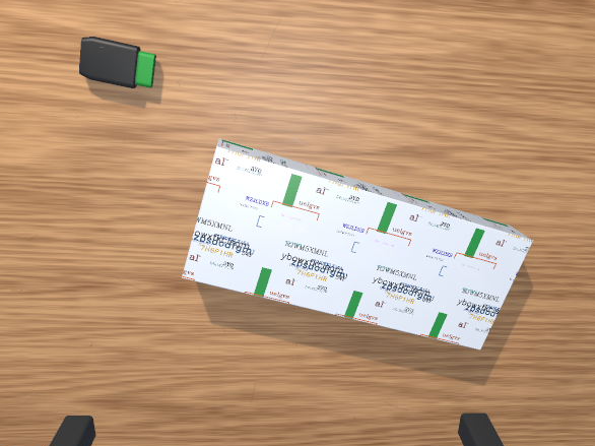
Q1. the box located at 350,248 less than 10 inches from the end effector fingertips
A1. Yes

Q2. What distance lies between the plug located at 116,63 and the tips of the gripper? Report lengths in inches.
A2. Something like 9.7 inches.

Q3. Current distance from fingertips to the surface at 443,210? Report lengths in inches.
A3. 9.3 inches from the fingertips.

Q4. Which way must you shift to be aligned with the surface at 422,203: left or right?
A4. Right, no doubt.

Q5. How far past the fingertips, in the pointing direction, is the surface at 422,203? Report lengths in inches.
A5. Around 8.3 inches forward.

